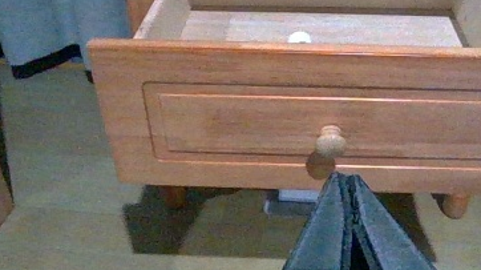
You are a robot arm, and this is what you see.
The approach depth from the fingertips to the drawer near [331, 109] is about 11 inches.
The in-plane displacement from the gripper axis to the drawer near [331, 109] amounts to 1 inch to the right and 6 inches down.
